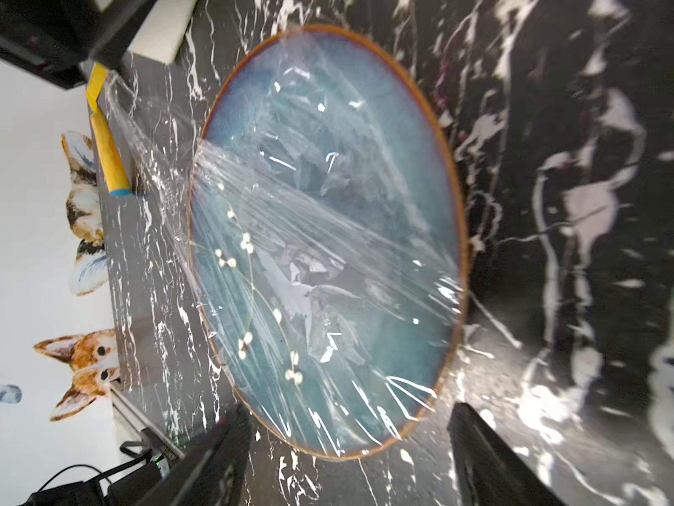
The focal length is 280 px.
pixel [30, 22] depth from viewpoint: 12.6 centimetres.
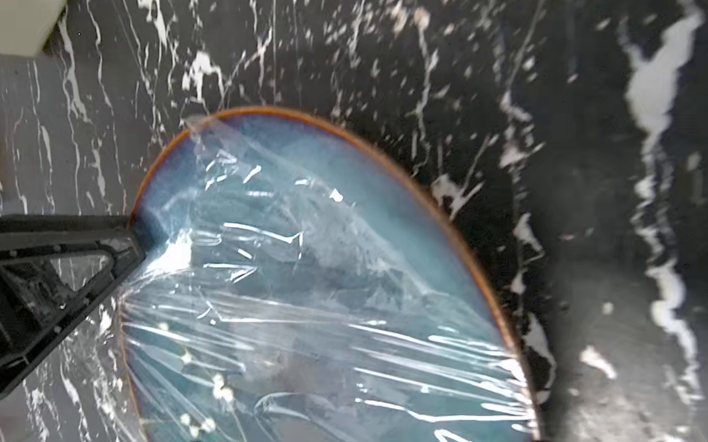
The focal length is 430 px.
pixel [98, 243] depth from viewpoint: 19.5 centimetres.
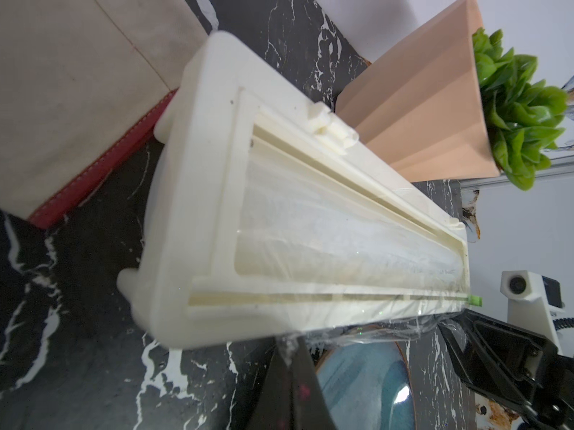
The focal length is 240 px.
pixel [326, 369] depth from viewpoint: 17.5 centimetres.
